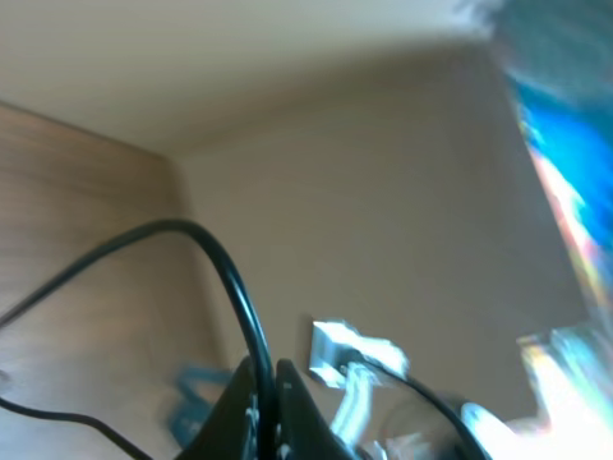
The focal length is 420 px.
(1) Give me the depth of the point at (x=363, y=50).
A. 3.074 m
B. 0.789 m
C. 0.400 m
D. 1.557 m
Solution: B
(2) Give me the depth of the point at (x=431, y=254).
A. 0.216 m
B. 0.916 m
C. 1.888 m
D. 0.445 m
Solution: B
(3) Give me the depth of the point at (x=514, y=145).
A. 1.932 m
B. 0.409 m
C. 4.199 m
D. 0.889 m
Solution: D
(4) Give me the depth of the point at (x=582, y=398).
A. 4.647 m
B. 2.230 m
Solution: B
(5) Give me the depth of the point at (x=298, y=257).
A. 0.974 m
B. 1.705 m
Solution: A
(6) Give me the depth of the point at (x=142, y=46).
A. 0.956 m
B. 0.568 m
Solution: B
